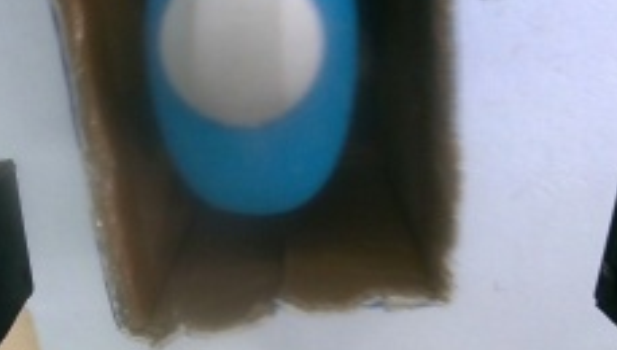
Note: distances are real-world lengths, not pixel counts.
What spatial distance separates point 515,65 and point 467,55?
25mm

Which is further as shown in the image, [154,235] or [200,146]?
[154,235]

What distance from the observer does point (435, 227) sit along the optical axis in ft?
0.54

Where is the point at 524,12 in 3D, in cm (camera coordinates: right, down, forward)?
(10.7, -8.1, 30.0)

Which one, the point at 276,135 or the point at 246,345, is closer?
the point at 276,135

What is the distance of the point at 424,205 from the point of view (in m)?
0.17

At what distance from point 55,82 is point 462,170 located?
22.7 cm

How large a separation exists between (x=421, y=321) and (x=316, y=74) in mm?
258

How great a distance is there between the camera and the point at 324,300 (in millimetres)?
170

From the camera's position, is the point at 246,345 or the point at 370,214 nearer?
the point at 370,214

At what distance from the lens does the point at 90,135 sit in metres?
0.16

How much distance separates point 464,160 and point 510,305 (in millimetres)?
92

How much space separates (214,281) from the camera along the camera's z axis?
194 millimetres

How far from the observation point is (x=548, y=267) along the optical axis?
0.34 metres

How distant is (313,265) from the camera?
0.610ft

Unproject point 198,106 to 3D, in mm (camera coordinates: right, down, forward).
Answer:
(-23, -15, 122)

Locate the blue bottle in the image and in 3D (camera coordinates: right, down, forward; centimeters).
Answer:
(251, 52), at (-1.1, -2.4, 11.4)

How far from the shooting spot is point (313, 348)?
35.2cm
